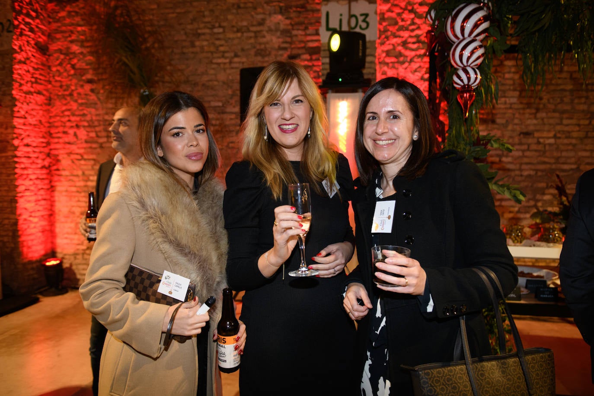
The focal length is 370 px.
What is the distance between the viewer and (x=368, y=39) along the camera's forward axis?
537 centimetres

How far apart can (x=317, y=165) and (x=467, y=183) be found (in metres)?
0.75

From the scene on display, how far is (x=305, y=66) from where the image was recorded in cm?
561

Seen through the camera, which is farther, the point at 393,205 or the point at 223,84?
the point at 223,84

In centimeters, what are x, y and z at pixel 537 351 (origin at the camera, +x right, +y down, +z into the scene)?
(80, 51, 124)

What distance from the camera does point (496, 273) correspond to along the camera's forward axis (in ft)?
4.09

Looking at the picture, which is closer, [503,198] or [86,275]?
[86,275]

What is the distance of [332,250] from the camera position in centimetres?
169

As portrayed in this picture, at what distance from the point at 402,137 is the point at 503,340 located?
81 cm

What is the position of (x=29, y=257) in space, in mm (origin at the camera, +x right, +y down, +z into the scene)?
(-4146, 913, 5766)

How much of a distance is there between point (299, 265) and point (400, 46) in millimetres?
4138

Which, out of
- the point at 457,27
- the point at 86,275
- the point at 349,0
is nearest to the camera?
the point at 86,275

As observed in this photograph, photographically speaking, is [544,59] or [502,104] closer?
[544,59]

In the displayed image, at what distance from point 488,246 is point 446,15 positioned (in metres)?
2.34

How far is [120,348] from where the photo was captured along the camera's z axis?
1.61 m

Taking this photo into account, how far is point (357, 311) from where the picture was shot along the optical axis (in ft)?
4.96

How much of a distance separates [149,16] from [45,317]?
4.70m

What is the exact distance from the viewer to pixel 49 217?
242 inches

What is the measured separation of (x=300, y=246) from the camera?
1458mm

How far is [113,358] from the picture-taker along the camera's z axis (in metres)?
1.60

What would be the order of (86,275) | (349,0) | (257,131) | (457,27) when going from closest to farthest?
1. (86,275)
2. (257,131)
3. (457,27)
4. (349,0)

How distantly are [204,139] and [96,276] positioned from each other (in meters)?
0.78

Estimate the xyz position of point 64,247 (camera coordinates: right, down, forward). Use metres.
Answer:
(-3.86, 0.81, 6.18)
